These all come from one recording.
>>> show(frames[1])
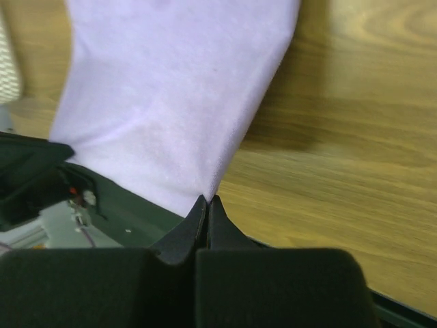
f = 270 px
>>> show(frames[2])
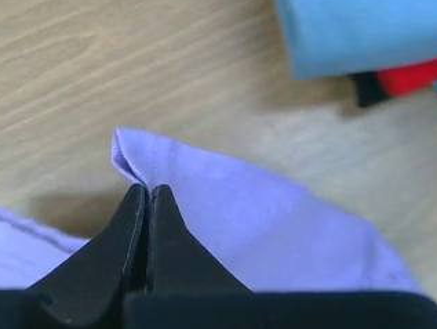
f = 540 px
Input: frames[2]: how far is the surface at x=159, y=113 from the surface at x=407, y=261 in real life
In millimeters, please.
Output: 148
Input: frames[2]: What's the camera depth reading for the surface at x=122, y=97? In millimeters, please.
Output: 290
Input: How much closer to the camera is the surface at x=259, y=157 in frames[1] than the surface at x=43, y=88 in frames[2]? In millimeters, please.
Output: 63
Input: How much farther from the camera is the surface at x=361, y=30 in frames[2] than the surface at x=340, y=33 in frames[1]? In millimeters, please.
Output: 38
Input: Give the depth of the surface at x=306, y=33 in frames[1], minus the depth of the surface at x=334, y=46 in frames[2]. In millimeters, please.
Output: -31
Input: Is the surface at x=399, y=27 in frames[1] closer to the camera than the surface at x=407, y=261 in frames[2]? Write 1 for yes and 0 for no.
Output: 1
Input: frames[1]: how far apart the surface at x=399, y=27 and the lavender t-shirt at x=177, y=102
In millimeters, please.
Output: 166
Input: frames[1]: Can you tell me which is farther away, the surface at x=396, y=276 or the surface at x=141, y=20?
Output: surface at x=141, y=20
